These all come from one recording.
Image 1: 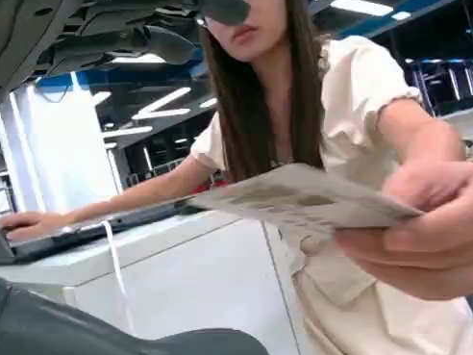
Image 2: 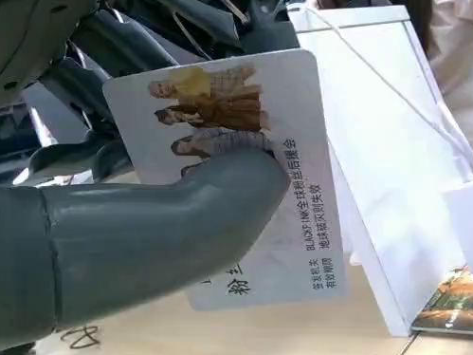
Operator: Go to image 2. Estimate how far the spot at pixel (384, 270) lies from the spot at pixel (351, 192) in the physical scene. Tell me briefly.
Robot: Straight line: 2.4 inches.
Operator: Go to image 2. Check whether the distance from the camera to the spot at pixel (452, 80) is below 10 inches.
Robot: no
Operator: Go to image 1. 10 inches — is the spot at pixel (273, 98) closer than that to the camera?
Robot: no
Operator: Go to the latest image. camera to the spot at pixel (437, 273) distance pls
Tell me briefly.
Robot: Its depth is about 12.5 inches.
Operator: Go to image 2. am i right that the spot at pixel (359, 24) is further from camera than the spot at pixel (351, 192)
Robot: yes
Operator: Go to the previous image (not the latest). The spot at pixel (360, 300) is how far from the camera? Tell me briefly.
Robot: Depth: 25.5 inches.
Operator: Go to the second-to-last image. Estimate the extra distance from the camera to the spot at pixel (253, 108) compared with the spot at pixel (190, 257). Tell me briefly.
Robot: Estimated 12.5 inches.
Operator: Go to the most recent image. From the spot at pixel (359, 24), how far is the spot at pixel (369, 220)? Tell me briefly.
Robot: 6.6 inches or so.
